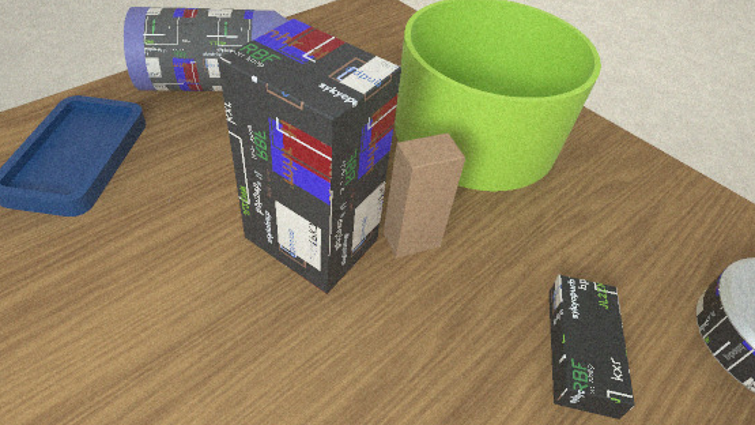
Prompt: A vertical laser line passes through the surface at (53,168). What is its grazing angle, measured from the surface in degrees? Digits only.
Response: 90

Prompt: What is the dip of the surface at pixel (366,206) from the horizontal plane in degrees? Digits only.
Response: 90

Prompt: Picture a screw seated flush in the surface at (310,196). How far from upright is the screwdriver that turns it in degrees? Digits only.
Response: 90

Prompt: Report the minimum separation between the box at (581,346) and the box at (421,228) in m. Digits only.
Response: 0.074

